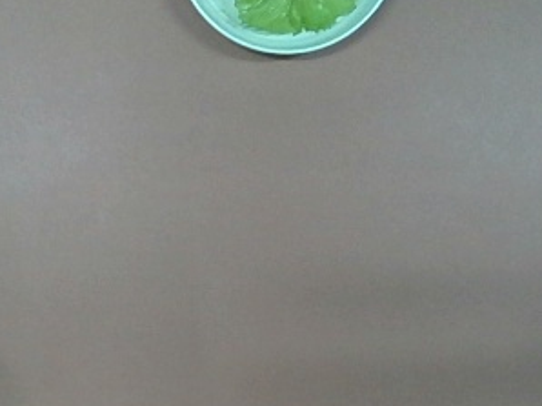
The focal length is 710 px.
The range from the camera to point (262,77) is 26.5 inches.
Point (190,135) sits 26.1 inches from the camera.
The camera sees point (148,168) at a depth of 25.9 inches.
